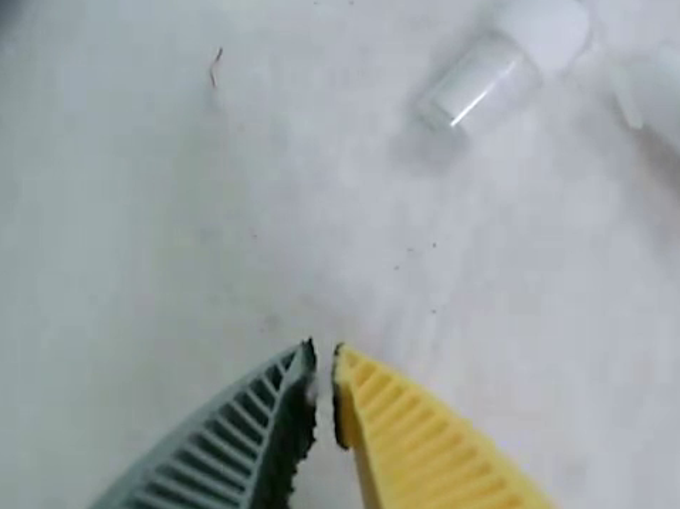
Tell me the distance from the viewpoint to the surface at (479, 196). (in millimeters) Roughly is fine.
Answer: 169
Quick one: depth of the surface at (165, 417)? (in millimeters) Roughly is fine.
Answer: 175
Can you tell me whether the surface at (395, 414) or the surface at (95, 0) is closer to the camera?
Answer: surface at (395, 414)
